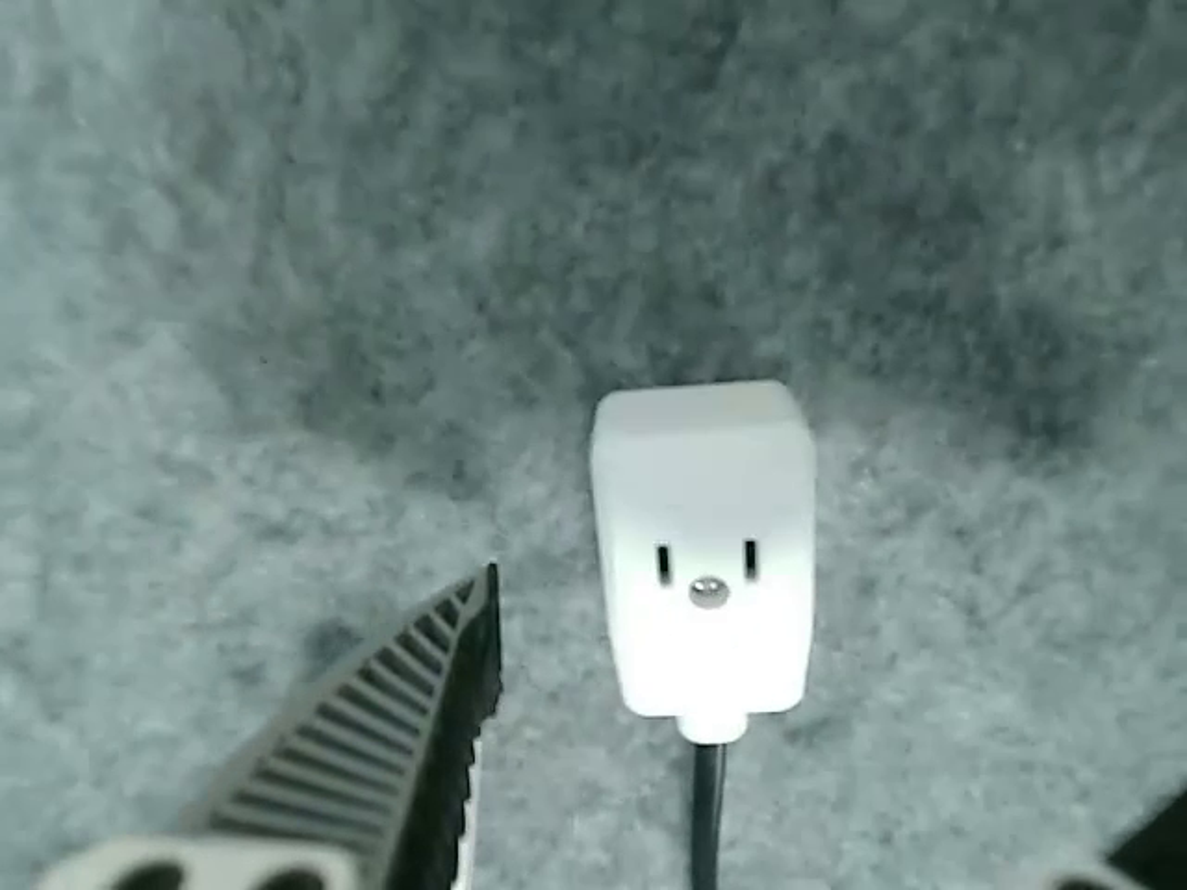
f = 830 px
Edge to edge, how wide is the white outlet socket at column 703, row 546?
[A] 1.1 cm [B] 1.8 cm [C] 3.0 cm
C
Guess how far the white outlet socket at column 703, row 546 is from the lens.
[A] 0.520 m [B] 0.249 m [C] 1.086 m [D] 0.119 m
D
